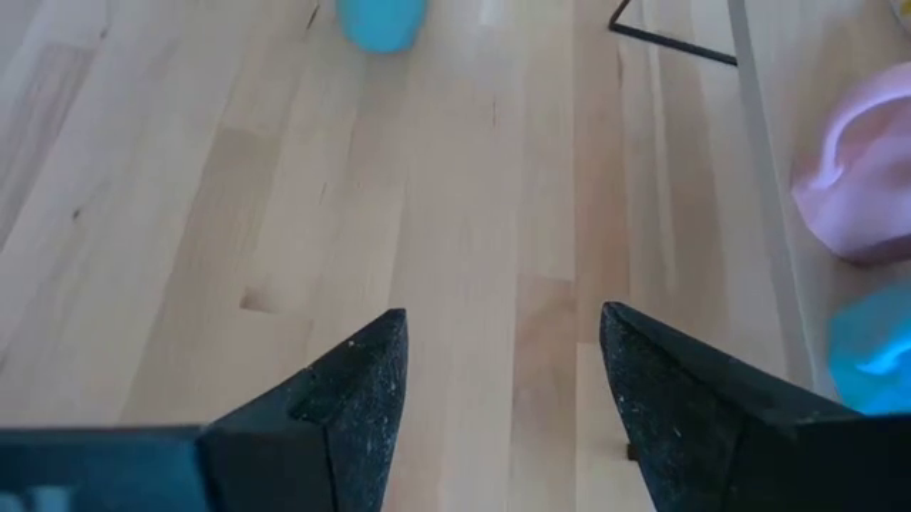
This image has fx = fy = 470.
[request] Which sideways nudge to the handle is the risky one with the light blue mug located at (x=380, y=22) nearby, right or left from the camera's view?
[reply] left
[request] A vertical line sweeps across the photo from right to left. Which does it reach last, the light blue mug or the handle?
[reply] the light blue mug
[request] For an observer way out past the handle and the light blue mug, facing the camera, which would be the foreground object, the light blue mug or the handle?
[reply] the light blue mug
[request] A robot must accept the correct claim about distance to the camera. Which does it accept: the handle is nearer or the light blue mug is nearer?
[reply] the handle is nearer
